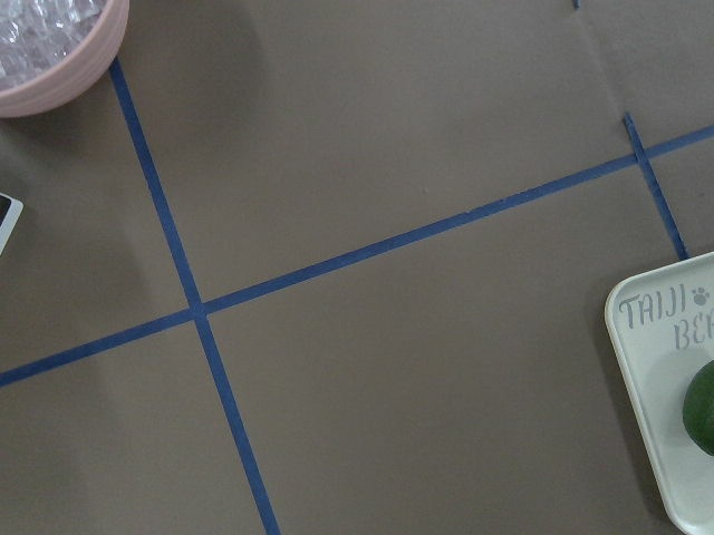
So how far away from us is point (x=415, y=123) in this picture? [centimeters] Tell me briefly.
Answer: The estimated depth of point (x=415, y=123) from the camera is 43.8 cm.
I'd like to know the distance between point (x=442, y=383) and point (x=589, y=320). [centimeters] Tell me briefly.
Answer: A string stretched from point (x=442, y=383) to point (x=589, y=320) would measure 13.7 cm.
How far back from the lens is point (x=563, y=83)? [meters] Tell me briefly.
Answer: From the lens, point (x=563, y=83) is about 0.456 m away.
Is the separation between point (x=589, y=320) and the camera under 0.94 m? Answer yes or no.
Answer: Yes.
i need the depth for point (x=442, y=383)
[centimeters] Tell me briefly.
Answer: The camera is separated from point (x=442, y=383) by 41.8 cm.
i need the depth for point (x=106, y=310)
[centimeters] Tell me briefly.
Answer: The z-distance from the camera to point (x=106, y=310) is 39.8 cm.
